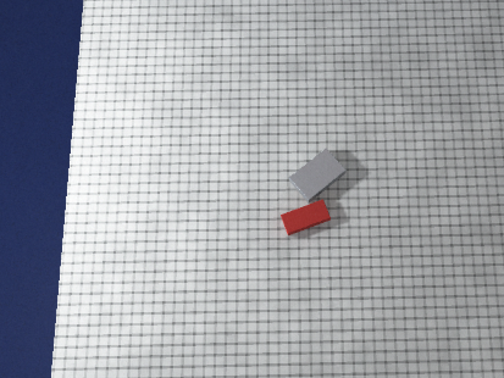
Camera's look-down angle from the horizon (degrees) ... 73
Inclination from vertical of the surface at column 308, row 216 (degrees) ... 90
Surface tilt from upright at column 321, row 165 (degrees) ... 90
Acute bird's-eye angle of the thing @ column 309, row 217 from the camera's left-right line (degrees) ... 19
